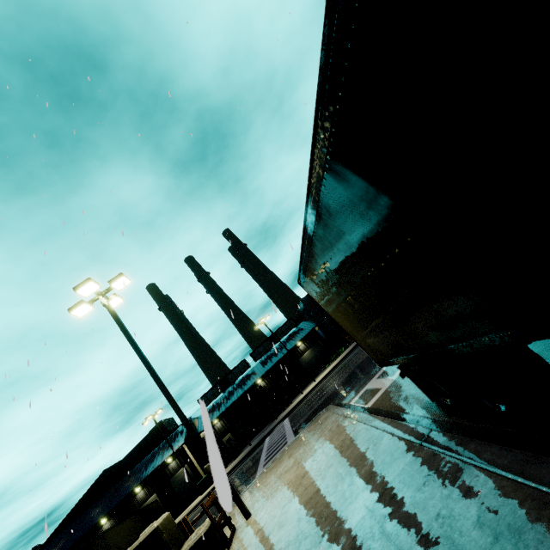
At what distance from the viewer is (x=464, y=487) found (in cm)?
305

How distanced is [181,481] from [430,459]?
4422 cm

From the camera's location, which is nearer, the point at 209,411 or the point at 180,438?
the point at 180,438

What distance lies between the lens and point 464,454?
3.44 meters

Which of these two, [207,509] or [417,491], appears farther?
[207,509]

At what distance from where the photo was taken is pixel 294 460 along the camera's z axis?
1002cm

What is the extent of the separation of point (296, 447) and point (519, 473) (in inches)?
407

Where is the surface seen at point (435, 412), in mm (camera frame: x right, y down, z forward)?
(3205, 2759, 5500)

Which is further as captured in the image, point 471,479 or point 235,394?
point 235,394

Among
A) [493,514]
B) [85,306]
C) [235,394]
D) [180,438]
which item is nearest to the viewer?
[493,514]

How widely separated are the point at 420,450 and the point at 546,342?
2.75m

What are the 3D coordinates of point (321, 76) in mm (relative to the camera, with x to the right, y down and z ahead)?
(413, -1749, 2428)

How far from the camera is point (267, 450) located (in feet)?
63.7

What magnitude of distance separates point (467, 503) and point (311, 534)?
10.5 ft

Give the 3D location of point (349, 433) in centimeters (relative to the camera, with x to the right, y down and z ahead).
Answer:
(206, 440, 763)

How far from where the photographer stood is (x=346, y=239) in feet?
12.7

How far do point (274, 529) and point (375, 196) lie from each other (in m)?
7.50

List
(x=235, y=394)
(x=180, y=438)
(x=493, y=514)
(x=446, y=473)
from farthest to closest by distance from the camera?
(x=235, y=394)
(x=180, y=438)
(x=446, y=473)
(x=493, y=514)

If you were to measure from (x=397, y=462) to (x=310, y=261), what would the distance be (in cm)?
375

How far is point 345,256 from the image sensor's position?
13.9ft

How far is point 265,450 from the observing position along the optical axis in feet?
65.9

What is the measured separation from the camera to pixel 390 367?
11.3 meters

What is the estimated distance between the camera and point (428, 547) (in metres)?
2.80
